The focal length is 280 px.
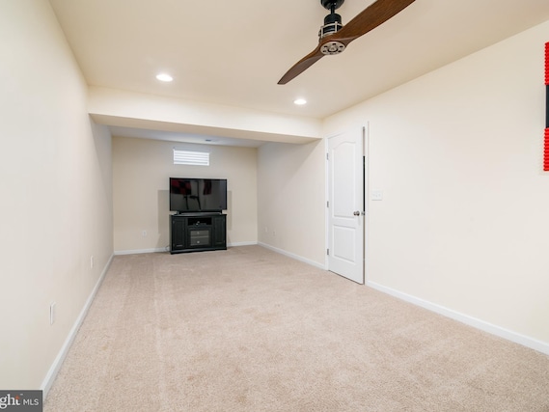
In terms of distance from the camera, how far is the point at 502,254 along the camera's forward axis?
2269mm

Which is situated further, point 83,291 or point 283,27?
point 83,291

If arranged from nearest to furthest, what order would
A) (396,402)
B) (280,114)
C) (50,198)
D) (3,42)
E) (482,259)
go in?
(3,42), (396,402), (50,198), (482,259), (280,114)

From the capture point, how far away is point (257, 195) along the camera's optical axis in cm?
712

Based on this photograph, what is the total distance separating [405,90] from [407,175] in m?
0.95

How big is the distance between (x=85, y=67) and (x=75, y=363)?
261cm

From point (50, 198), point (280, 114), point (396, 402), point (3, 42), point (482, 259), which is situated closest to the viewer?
point (3, 42)

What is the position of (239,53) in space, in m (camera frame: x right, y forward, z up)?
(-0.30, 2.51, 1.36)

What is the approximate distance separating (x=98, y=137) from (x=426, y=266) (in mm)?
4446

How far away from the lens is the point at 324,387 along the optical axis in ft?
5.63

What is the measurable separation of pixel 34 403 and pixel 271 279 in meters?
2.79

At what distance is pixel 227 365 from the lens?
1963 millimetres

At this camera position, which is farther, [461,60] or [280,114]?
[280,114]

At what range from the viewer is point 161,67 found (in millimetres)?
2770

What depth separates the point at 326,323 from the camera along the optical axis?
2581 mm

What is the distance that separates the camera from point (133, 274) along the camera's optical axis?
14.2 ft

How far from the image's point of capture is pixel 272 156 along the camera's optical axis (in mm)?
6189

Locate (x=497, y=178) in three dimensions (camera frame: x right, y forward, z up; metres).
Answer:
(1.87, 2.28, 0.23)

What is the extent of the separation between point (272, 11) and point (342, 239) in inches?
118

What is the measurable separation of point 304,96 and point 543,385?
338 centimetres

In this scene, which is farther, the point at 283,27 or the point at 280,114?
the point at 280,114

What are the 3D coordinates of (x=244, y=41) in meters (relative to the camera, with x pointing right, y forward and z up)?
(-0.24, 2.32, 1.35)

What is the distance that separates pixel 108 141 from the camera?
504 centimetres
